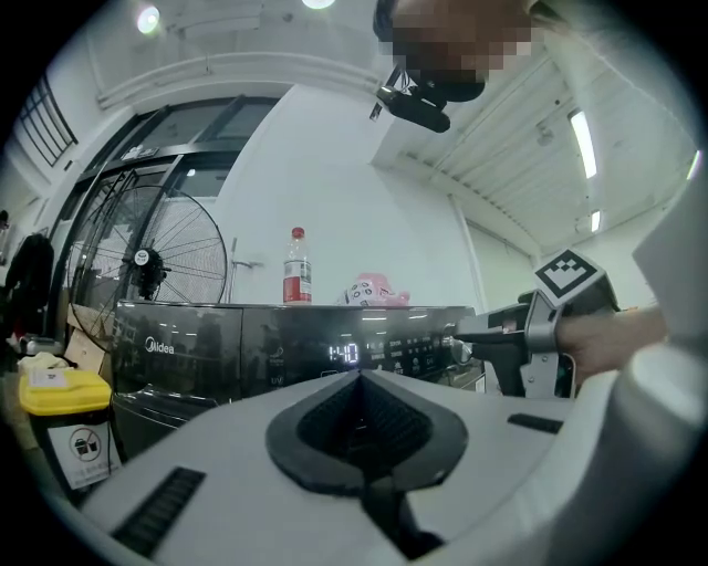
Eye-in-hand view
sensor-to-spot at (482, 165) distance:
1.466 m
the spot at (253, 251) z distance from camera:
0.892 m
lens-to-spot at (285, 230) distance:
0.993 m
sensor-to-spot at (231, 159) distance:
1.345 m
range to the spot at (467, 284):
1.451 m
